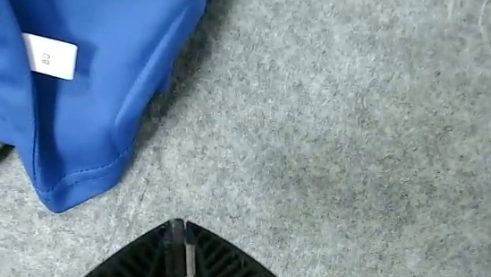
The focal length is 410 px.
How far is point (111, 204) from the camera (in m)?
0.196
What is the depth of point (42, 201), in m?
0.184
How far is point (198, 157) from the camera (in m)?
0.192
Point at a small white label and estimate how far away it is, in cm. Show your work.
Pixel: (51, 56)
Edges: (27, 51), (75, 63)
Span in pixels = √((75 - 27)² + (63 - 51)²) = 49 px
True span ≈ 1.8 cm
Distance from the camera = focal length × true span / span in pixels = 410 × 1.8 / 49 = 15.1 cm
